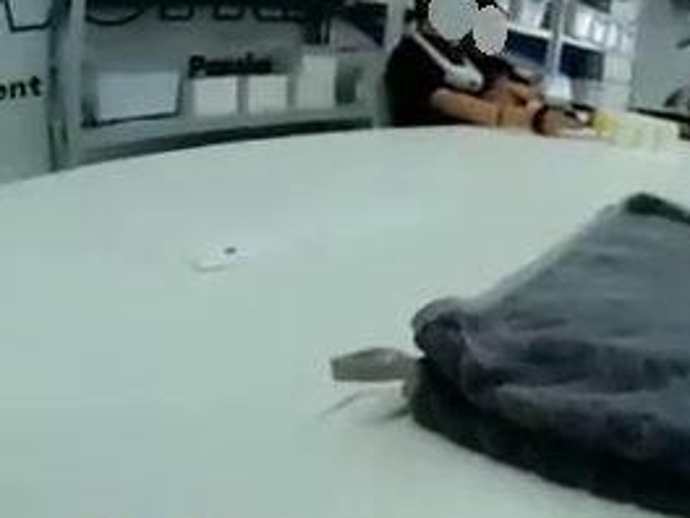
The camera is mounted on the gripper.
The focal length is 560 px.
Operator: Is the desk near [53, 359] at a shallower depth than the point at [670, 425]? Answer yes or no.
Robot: No
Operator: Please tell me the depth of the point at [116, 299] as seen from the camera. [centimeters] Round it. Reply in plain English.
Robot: The range from the camera to the point at [116, 299] is 36 cm.
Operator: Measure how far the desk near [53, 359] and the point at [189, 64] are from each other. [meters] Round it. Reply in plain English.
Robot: distance from the desk near [53, 359] to the point at [189, 64] is roughly 2.58 m
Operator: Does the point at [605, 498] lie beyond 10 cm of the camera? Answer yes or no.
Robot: Yes
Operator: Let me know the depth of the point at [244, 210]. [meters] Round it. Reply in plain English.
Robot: Relative to the camera, the point at [244, 210] sits at a depth of 0.56 m.
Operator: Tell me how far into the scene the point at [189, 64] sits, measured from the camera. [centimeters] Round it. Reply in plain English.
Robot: The z-distance from the camera to the point at [189, 64] is 257 cm.
